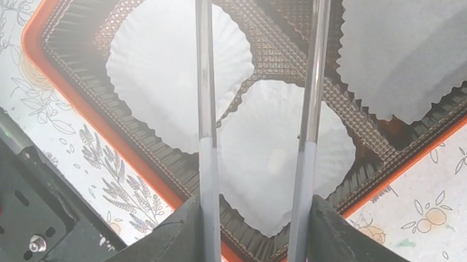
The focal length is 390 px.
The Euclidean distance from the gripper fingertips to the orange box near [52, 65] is 158 mm.
